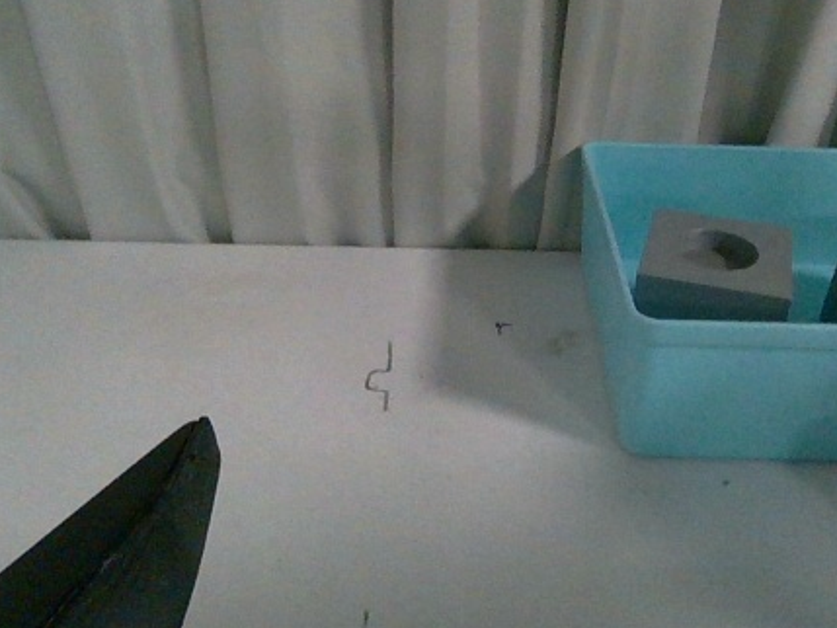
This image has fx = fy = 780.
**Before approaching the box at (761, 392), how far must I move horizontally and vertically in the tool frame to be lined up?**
right by 16.1 centimeters and down by 20.1 centimeters

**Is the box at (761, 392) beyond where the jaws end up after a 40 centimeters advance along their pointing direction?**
no

